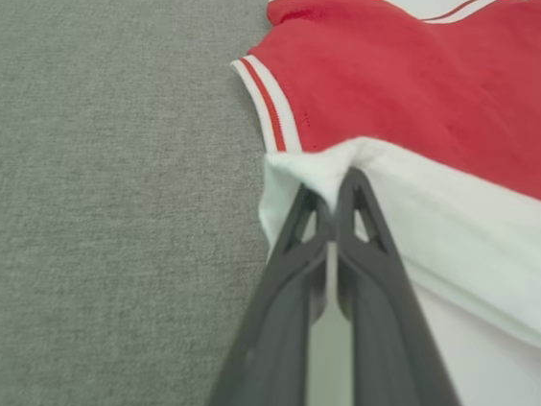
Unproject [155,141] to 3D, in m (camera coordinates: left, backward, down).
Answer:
(0.045, -0.186, -0.024)

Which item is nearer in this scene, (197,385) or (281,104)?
(197,385)

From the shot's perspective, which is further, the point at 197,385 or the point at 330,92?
the point at 330,92

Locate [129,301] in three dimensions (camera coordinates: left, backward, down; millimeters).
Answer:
(42, -150, 29)

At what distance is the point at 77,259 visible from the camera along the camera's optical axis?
0.156 meters

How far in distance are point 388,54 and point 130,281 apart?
155 millimetres

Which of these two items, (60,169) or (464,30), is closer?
(60,169)

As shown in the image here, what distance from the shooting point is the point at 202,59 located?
22.0cm

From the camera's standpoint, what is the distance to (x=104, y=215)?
0.166m

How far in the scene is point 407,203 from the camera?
12.2 cm

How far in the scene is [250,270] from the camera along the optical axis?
15.7cm

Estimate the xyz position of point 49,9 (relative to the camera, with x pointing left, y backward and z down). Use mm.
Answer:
(115, -241, -100)

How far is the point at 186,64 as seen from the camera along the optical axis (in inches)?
8.55

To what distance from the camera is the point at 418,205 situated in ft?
0.401

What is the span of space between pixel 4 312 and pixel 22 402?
27 millimetres

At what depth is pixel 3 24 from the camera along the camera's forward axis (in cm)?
22.9

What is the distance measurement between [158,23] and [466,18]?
0.574ft

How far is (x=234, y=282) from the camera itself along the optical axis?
15.5 cm

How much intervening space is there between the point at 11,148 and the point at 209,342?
0.345ft

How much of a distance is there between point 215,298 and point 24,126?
10.4cm

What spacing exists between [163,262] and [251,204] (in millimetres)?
36
